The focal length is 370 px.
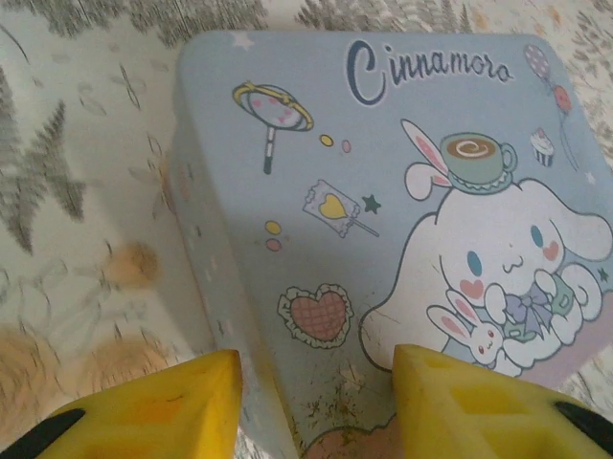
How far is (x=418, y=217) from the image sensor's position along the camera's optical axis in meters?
0.109

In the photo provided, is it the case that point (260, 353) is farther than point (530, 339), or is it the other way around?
point (530, 339)

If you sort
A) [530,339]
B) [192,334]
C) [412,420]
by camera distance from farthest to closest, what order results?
[192,334] > [530,339] > [412,420]

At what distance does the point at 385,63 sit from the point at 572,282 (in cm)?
10.2

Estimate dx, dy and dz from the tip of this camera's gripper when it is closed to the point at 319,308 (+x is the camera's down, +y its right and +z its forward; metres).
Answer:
(-0.016, 0.000, -0.005)

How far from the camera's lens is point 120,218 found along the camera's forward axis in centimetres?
14.6

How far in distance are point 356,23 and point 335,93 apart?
6.19 inches

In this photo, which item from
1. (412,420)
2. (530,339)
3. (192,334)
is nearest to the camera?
(412,420)

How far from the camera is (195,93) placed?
8.8 centimetres

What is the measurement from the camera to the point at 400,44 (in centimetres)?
12.2

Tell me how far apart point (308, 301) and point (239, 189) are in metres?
0.031

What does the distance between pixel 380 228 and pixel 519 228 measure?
0.059m

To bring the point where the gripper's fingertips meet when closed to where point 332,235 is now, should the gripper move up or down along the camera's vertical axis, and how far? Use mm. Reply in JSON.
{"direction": "up", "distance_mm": 33}

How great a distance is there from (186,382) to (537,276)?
11.5 centimetres

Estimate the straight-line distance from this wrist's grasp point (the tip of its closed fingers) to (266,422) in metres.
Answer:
0.022

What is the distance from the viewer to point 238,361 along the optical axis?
3.56 inches

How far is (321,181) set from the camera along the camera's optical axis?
0.097m

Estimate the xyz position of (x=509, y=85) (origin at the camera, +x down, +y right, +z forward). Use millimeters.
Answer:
(-56, 77, 143)

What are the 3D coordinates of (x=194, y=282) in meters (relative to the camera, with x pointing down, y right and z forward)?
(0.021, -0.047, 0.151)

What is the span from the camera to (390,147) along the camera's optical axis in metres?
0.110

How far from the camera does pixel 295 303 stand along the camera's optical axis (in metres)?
0.087

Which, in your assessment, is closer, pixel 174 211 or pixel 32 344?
pixel 32 344

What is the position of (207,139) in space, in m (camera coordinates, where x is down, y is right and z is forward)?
(-0.021, -0.024, 0.087)

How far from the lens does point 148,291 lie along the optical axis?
14.4cm

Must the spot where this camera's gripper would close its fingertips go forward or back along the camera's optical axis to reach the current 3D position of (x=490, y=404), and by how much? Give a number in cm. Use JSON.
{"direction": "back", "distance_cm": 2.2}

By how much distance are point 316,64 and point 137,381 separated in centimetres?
9.1

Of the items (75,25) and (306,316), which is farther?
(75,25)
